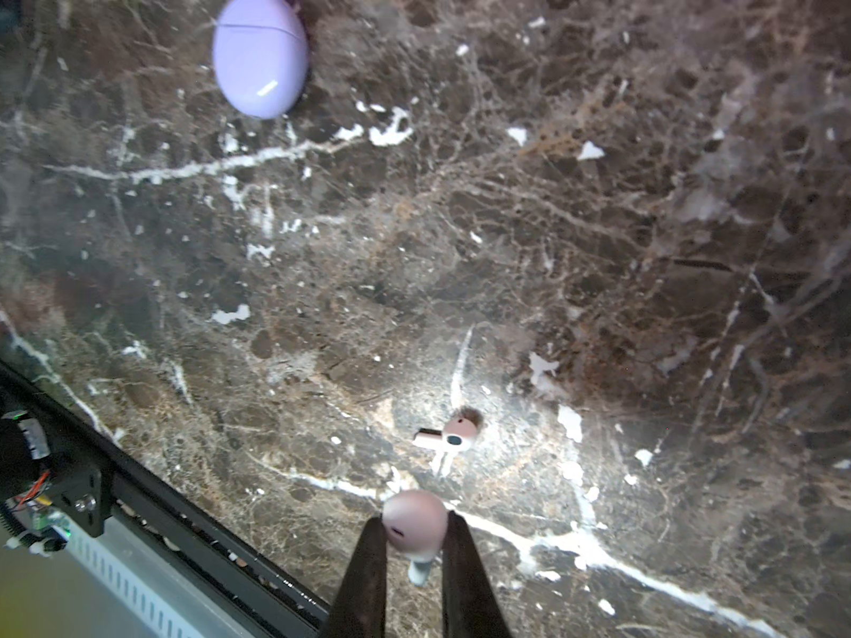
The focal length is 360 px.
**Please report the distance between the lens and the pale earbud at x=413, y=528. In inches, please. Roughly is fine.**
roughly 3 in

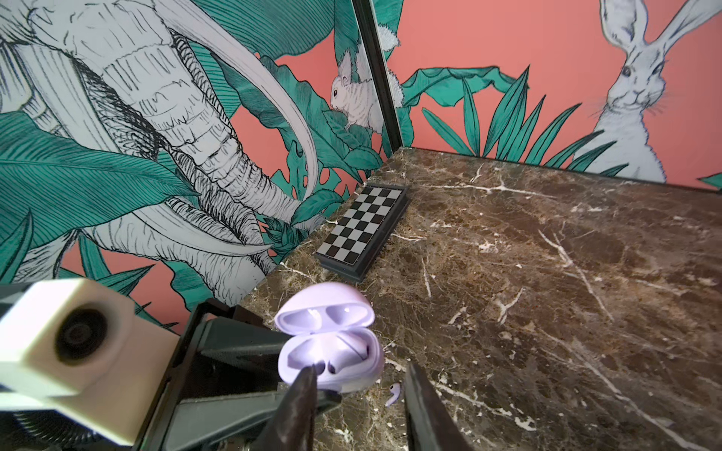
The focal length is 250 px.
**Please report the distance between the lens and the folded checkered board at x=361, y=226. In inches, please. Roughly is fine.**
roughly 23 in

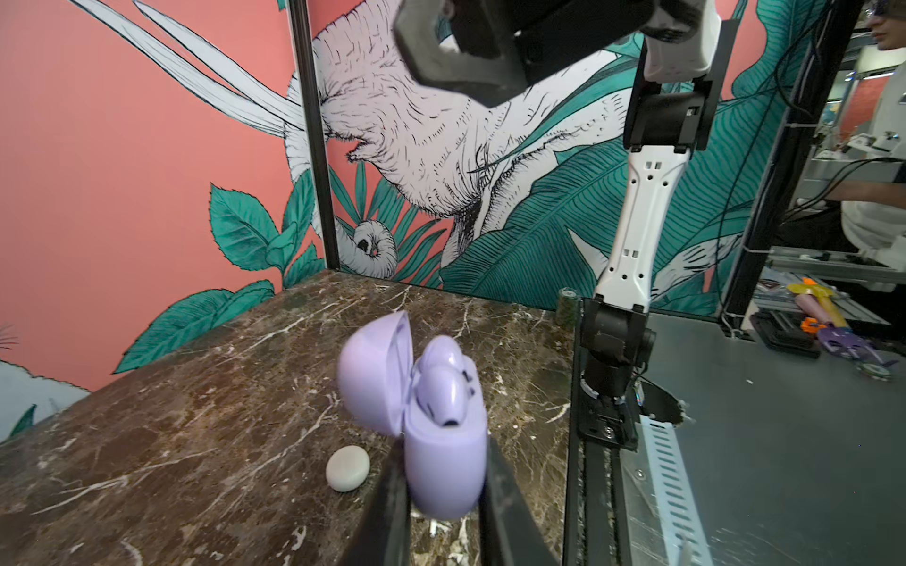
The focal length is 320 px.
**Please report the distance between the lens and the pale round case at x=347, y=467. In inches, please. Roughly is fine.**
roughly 15 in

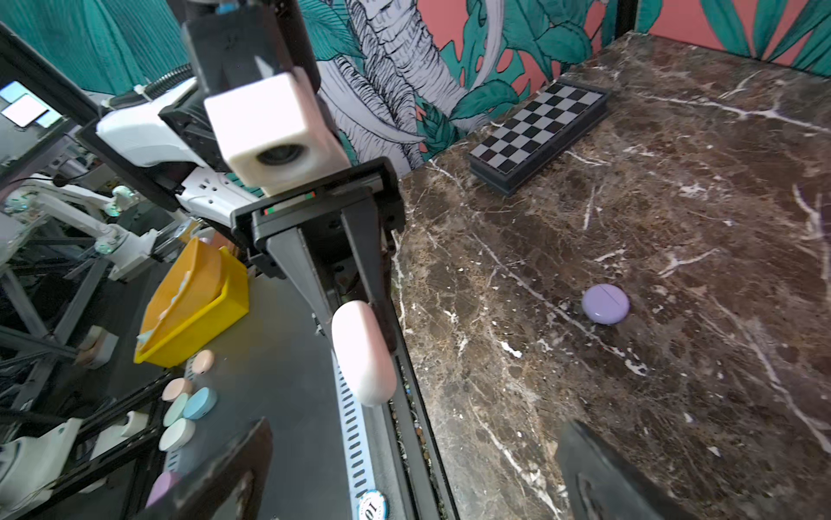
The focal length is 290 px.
**Please report the distance between the lens and the yellow bin at x=193, y=296. In inches, please. Roughly is fine.**
roughly 23 in

